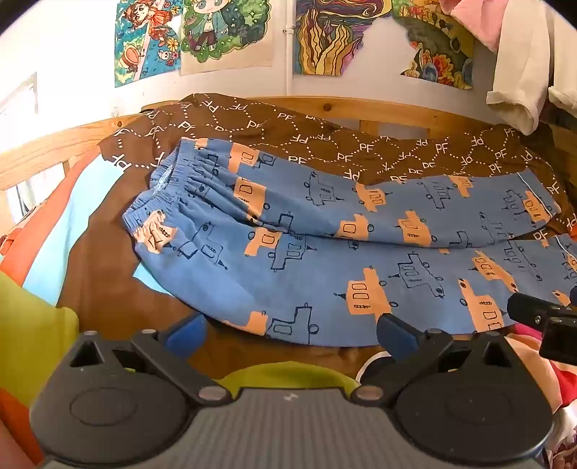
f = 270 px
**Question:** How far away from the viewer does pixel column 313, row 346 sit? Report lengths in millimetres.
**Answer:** 208 mm

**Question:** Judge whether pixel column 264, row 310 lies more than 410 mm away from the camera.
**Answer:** no

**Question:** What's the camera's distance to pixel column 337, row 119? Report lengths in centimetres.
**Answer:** 58.7 cm

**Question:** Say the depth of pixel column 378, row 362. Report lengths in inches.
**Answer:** 7.8 in

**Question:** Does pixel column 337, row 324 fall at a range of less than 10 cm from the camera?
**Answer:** no

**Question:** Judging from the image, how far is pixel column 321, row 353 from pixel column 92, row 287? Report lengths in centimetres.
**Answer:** 18.8 cm

